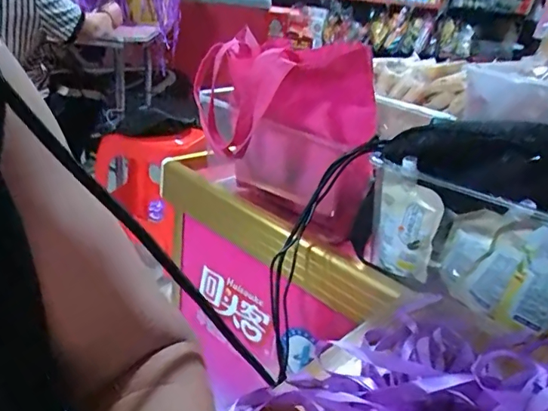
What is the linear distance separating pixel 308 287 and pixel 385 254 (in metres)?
0.11

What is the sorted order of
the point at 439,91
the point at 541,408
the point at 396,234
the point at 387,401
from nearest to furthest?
the point at 541,408, the point at 387,401, the point at 396,234, the point at 439,91

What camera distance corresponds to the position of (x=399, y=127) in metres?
0.88

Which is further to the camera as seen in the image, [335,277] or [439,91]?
[439,91]

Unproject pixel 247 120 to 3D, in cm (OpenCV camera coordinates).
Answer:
(-3.3, -10.4, 61.0)

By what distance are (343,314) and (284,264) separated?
0.10 metres

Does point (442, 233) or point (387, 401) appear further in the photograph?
point (442, 233)

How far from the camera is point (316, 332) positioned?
654 mm

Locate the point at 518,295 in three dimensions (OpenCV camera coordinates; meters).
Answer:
(0.247, 0.090, 0.505)

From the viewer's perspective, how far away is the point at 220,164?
765mm

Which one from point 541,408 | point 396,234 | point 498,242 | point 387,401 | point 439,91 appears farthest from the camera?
point 439,91

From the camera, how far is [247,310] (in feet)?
2.49

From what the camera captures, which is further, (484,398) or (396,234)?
(396,234)

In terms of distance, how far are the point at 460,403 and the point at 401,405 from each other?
3.7cm

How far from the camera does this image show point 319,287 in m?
0.62

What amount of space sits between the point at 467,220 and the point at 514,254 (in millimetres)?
58

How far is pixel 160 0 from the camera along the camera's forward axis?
2.13 metres

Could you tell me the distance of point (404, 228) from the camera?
1.818 ft

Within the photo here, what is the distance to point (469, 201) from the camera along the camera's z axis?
1.704 feet

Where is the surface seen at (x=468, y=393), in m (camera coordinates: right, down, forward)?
(0.125, 0.120, 0.321)

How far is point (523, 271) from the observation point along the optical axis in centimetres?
49.3

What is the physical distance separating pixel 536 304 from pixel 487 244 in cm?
7.2

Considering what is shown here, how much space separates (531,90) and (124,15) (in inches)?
64.79
